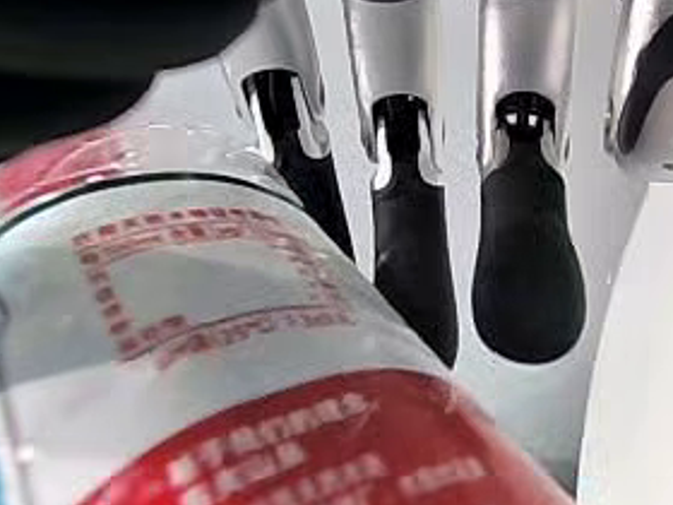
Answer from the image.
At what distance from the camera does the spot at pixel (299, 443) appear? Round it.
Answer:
7 cm
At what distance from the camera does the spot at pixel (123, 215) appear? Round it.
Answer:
11 cm
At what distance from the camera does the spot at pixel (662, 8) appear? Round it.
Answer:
10 cm
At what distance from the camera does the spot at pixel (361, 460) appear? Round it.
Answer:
7 cm
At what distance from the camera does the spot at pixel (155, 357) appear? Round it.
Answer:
8 cm
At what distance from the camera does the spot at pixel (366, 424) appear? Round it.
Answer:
7 cm
